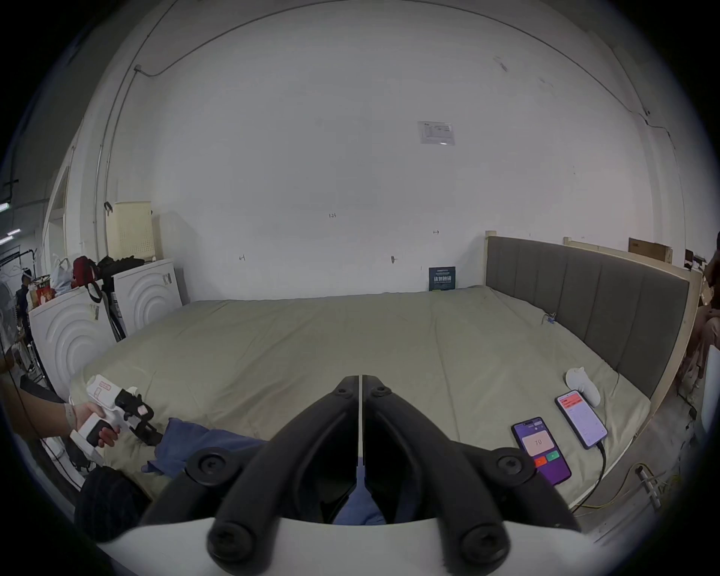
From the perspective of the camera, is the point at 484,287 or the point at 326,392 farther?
the point at 484,287

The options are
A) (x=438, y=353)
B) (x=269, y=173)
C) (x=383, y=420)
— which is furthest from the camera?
(x=269, y=173)

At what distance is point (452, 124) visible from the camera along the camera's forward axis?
1.011m

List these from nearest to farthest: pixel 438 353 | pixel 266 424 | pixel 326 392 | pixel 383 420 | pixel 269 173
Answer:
1. pixel 383 420
2. pixel 266 424
3. pixel 326 392
4. pixel 438 353
5. pixel 269 173

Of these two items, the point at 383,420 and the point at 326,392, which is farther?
the point at 326,392

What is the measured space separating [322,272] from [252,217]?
1.936ft

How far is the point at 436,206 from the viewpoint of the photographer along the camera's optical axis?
1167 millimetres

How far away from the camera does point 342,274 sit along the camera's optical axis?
4.253ft

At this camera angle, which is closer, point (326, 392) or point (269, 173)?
point (326, 392)

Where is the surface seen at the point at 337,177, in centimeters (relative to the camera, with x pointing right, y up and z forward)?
(-13.5, 65.4, 114.5)

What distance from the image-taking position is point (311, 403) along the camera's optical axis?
0.427m

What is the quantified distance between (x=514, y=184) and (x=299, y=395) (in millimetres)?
1654

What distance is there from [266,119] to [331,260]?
108.3 centimetres

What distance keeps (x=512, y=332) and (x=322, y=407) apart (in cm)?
74.7

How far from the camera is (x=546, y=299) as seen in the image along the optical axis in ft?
2.049

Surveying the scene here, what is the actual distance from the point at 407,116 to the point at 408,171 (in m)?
0.384

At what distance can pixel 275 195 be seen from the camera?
118.2cm

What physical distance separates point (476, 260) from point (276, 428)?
136.0cm

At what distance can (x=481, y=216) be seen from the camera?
116.2cm

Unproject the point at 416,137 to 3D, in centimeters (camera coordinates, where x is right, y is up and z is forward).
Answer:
(34.4, 92.0, 105.5)

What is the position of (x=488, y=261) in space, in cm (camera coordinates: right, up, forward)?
(76.2, 15.7, 111.4)

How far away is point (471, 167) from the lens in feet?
3.552

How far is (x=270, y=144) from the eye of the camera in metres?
1.090
